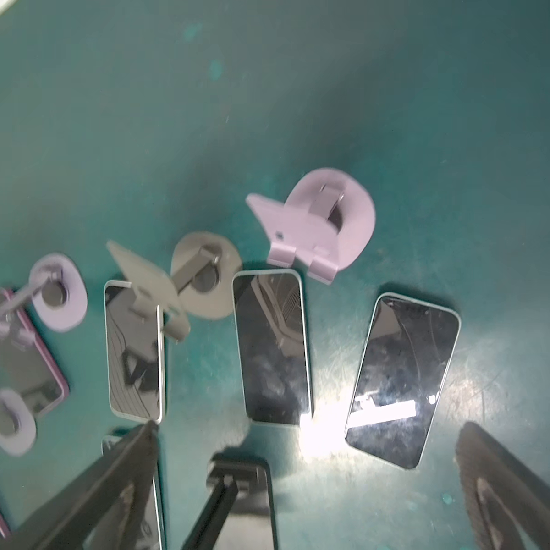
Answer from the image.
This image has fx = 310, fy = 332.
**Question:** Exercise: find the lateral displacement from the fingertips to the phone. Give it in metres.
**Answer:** 0.091m right.

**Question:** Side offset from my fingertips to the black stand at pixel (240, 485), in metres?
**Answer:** 0.064m left.

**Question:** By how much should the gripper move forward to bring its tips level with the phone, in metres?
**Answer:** 0.149m.

